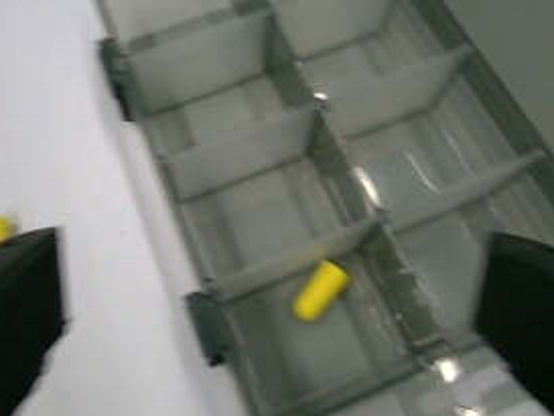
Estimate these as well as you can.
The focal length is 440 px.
Out of the spot at 7,242 and the spot at 108,55, which one is the farther away?

The spot at 108,55.

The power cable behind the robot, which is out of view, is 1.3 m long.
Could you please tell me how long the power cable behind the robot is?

It is 1.3 m long.

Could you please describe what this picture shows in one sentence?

A clear plastic box with several compartments sits on a white surface, with a small yellow cylindrical object in one compartment and dark gripper fingers at the edges of the view.

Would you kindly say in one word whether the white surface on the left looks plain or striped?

Plain

What's the 3D distance the box at pixel 242,151 to the spot at 7,242?

0.108 meters.

Depth estimate for the box at pixel 242,151, please.

0.174 meters.

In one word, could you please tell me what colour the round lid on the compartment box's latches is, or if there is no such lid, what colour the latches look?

Grey

